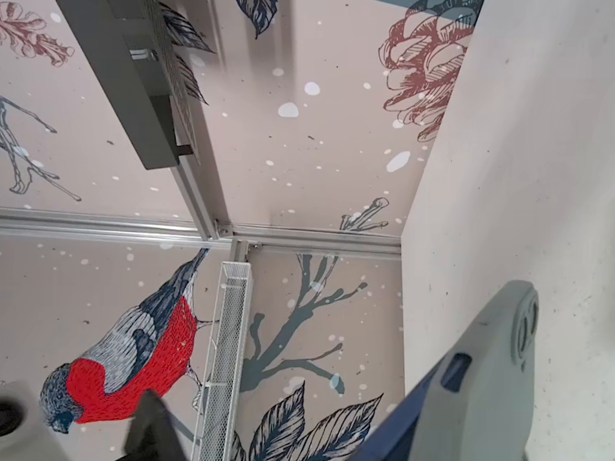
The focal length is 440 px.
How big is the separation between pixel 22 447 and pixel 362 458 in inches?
10.50

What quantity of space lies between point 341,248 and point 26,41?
1.948ft

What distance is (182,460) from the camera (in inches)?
9.22

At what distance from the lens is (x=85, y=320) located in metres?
0.982

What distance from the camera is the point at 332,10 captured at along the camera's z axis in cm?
58.3

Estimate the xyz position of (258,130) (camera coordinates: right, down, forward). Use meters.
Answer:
(-0.068, -0.151, 0.789)

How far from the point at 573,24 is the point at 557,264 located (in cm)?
16.4

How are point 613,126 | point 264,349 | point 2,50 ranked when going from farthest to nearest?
point 264,349 > point 2,50 > point 613,126

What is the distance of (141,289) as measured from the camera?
3.302ft

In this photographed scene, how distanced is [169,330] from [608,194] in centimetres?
88.6

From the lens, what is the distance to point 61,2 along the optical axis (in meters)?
0.426

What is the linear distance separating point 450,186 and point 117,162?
60.2 cm

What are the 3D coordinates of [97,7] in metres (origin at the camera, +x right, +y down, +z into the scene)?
(-0.157, -0.164, 0.427)

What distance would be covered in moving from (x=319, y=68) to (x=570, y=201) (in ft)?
1.503

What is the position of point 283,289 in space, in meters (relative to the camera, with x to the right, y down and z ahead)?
(-0.043, 0.123, 1.000)

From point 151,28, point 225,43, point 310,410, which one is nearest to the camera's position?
point 151,28

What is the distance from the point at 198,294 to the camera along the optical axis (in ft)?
3.282

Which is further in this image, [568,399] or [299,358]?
[299,358]

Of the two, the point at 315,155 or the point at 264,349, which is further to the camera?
the point at 264,349

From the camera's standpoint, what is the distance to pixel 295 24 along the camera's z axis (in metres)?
0.611

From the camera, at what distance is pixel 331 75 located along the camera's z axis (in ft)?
2.188

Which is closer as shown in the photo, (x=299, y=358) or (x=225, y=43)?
(x=225, y=43)

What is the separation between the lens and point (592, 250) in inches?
9.57
